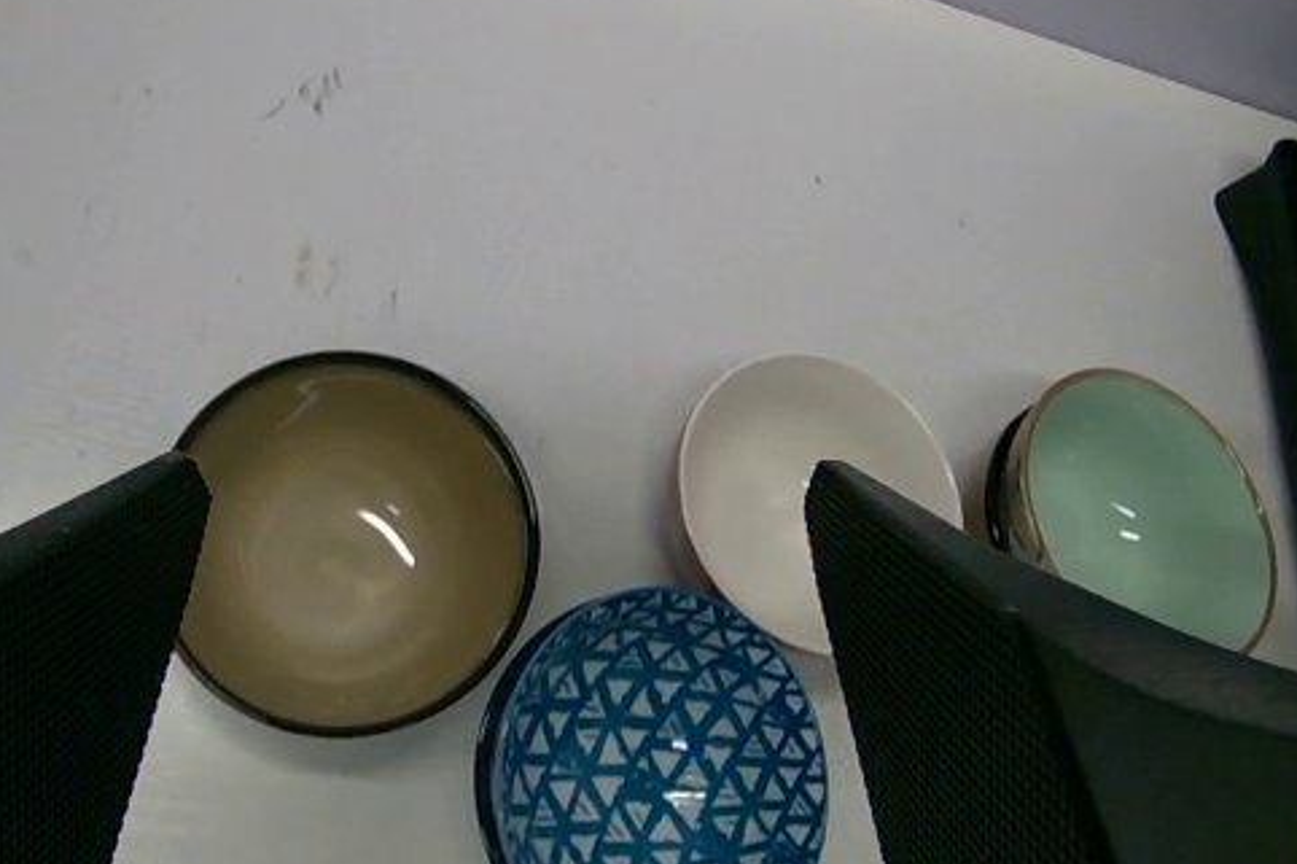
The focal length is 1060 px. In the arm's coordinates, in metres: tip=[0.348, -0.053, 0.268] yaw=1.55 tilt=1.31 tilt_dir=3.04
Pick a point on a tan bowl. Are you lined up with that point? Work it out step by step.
Tan bowl: pixel (369, 555)
Where the gripper would land, going straight down: (329, 676)
Offset right in the image ≈ 0.012 m
Offset up in the image ≈ 0.043 m
Image right, in the arm's axes = (cos(yaw), sin(yaw)) = (cos(1.55), sin(1.55)) = (0.021, 1.000)
Image up, in the arm's axes = (-sin(yaw), cos(yaw)) = (-1.000, 0.021)
Move = offset right * image right + offset up * image up = 0.012 * (0.021, 1.000) + 0.043 * (-1.000, 0.021) = (-0.043, 0.013) m
Target = tip + move = (0.348, -0.053) + (-0.043, 0.013) = (0.305, -0.040) m
Length of the move = sqrt((-0.043)^2 + 0.013^2) = 0.045 m
Lined up (within 0.02 m)? 0.045 >= 0.02, so no
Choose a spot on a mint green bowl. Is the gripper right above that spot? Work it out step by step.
Mint green bowl: pixel (1128, 496)
Where the gripper would land, going straight down: (329, 676)
Offset right in the image ≈ 0.326 m
Offset up in the image ≈ 0.085 m
Image right, in the arm's axes = (cos(yaw), sin(yaw)) = (cos(1.55), sin(1.55)) = (0.021, 1.000)
Image up, in the arm's axes = (-sin(yaw), cos(yaw)) = (-1.000, 0.021)
Move = offset right * image right + offset up * image up = 0.326 * (0.021, 1.000) + 0.085 * (-1.000, 0.021) = (-0.078, 0.328) m
Target = tip + move = (0.348, -0.053) + (-0.078, 0.328) = (0.270, 0.275) m
Length of the move = sqrt((-0.078)^2 + 0.328^2) = 0.337 m
Lined up (within 0.02 m)? 0.337 >= 0.02, so no
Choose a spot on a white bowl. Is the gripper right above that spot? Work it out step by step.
White bowl: pixel (776, 415)
Where the gripper would land, going straight down: (329, 676)
Offset right in the image ≈ 0.169 m
Offset up in the image ≈ 0.109 m
Image right, in the arm's axes = (cos(yaw), sin(yaw)) = (cos(1.55), sin(1.55)) = (0.021, 1.000)
Image up, in the arm's axes = (-sin(yaw), cos(yaw)) = (-1.000, 0.021)
Move = offset right * image right + offset up * image up = 0.169 * (0.021, 1.000) + 0.109 * (-1.000, 0.021) = (-0.105, 0.171) m
Target = tip + move = (0.348, -0.053) + (-0.105, 0.171) = (0.243, 0.118) m
Length of the move = sqrt((-0.105)^2 + 0.171^2) = 0.201 m
Lined up (within 0.02 m)? 0.201 >= 0.02, so no
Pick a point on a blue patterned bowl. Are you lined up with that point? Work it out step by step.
Blue patterned bowl: pixel (649, 765)
Where the gripper would land, going straight down: (329, 676)
Offset right in the image ≈ 0.116 m
Offset up in the image ≈ -0.026 m
Image right, in the arm's axes = (cos(yaw), sin(yaw)) = (cos(1.55), sin(1.55)) = (0.021, 1.000)
Image up, in the arm's axes = (-sin(yaw), cos(yaw)) = (-1.000, 0.021)
Move = offset right * image right + offset up * image up = 0.116 * (0.021, 1.000) + (-0.026) * (-1.000, 0.021) = (0.028, 0.115) m
Target = tip + move = (0.348, -0.053) + (0.028, 0.115) = (0.376, 0.062) m
Length of the move = sqrt(0.028^2 + 0.115^2) = 0.118 m
Lined up (within 0.02 m)? 0.118 >= 0.02, so no
